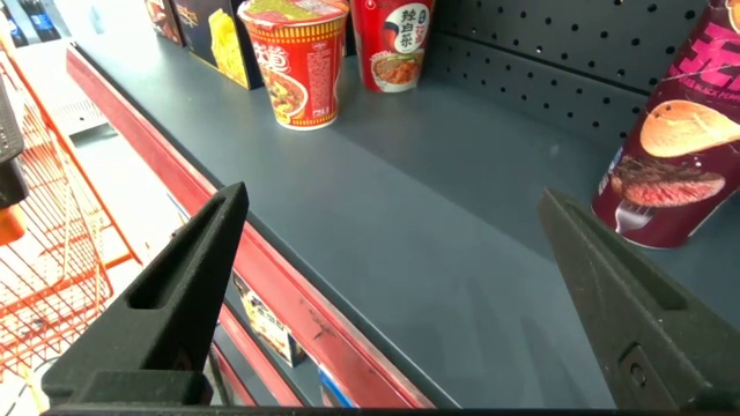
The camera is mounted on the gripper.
Input: How far is the dark red chip can at (678, 150) from me, looking through this camera, in m?
Output: ~0.242 m.
Input: Give me the range from the camera to pixel (310, 138). Give it in m.
Output: ~0.387 m.
Input: Which is nearer in depth, pixel (458, 381) or pixel (497, 199)?
Output: Pixel (458, 381).
Input: Depth estimate for pixel (690, 334), please. Give it in m.
Output: ~0.070 m.
Input: Relative to the camera, is the grey shelf board at (439, 254) nearer than pixel (648, 384)?
Output: No.
Input: how far is the grey shelf board at (439, 254) from pixel (497, 199) in real life
Give it in m.
Output: ~0.077 m.
